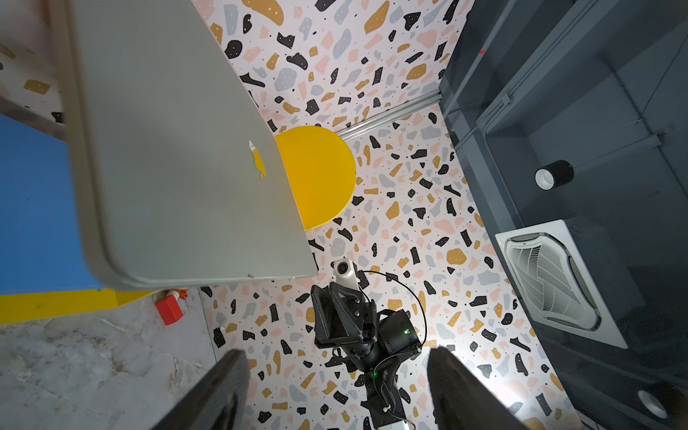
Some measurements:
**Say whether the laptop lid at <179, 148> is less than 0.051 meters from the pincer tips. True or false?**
False

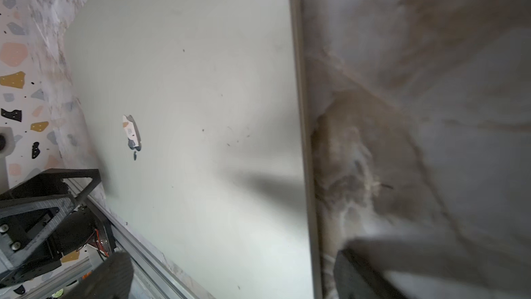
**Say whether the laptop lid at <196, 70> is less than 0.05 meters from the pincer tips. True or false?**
False

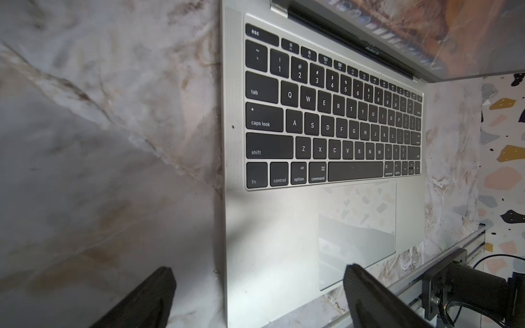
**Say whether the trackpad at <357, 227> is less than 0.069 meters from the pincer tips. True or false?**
False

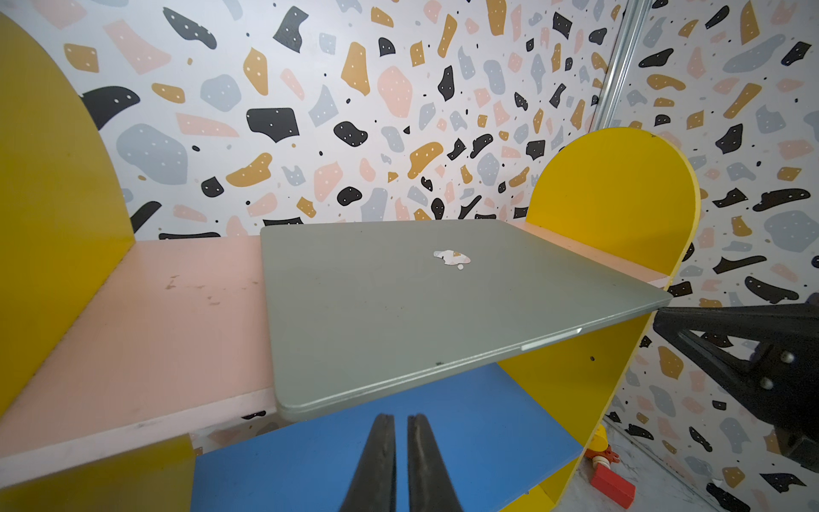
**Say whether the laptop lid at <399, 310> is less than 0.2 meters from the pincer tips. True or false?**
True

